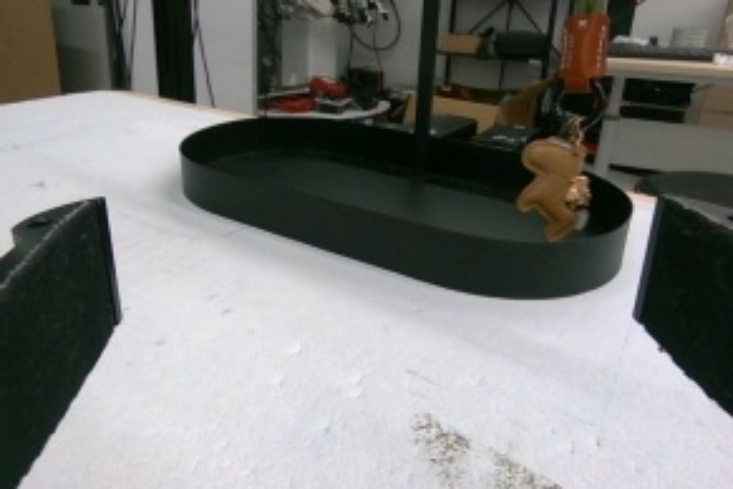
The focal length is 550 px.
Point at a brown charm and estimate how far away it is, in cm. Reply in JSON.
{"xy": [555, 187], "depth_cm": 27.0}
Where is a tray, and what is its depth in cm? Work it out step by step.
Pixel: (351, 235)
Edges: (182, 161), (622, 249)
Size in the image = sqrt((622 - 182)^2 + (249 - 161)^2) = 449 px
Physical size: about 25.2 cm
Depth = focal length * physical size / size in the image = 550 * 25.2 / 449 = 30.9 cm
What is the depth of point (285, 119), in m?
0.46
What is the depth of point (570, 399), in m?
0.19
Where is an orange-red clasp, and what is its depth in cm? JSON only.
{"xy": [585, 51], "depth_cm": 25.6}
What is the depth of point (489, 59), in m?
3.02
